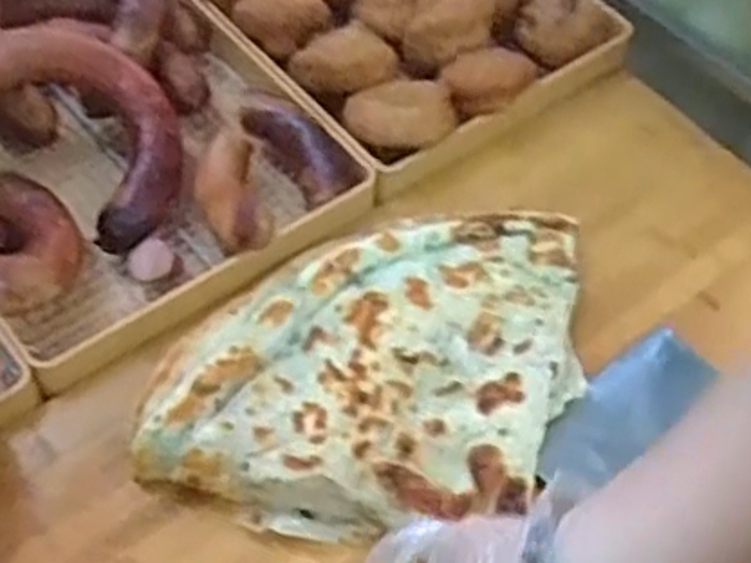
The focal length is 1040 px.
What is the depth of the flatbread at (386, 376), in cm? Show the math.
Opposite edges: (148, 390), (584, 390)
Actual size ≈ 30.8 cm
Size in pixels = 584 - 148 = 436 px
Distance = focal length * actual size / size in pixels = 1040 * 30.8 / 436 = 73.5 cm
